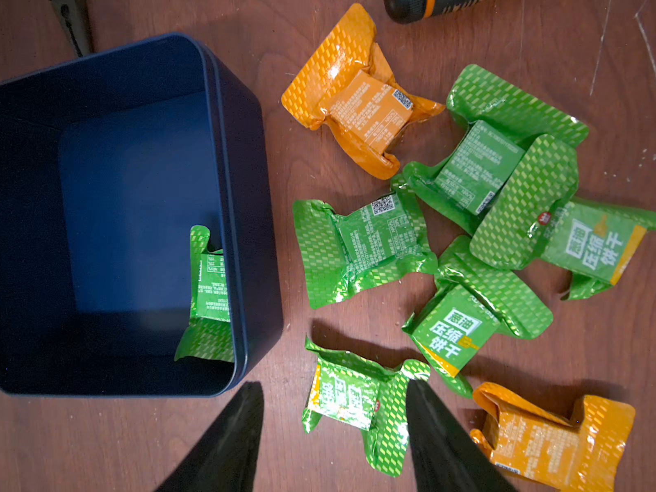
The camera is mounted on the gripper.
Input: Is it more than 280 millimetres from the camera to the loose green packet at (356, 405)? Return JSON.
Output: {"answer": false}
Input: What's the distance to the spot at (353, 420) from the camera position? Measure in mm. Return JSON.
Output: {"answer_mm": 172}
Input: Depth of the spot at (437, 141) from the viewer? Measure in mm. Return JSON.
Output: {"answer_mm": 171}
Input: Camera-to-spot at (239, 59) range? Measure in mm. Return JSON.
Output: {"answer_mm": 202}
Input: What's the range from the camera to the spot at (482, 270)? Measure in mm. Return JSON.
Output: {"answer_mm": 158}
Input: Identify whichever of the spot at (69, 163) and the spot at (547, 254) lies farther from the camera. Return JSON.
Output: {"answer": "spot at (69, 163)"}
